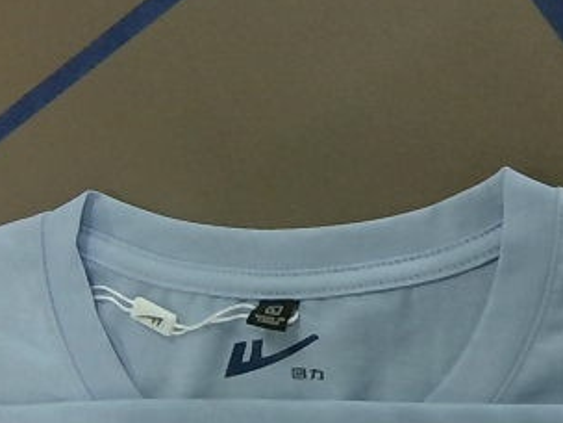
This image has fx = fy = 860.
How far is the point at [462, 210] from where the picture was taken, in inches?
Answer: 11.1 inches.
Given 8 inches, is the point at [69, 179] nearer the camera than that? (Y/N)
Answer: N.
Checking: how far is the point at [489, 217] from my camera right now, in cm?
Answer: 27.7 centimeters.
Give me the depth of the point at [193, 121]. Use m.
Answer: 0.329 meters.
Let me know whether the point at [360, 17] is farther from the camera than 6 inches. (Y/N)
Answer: Y.
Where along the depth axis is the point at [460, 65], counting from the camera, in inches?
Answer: 11.4 inches.
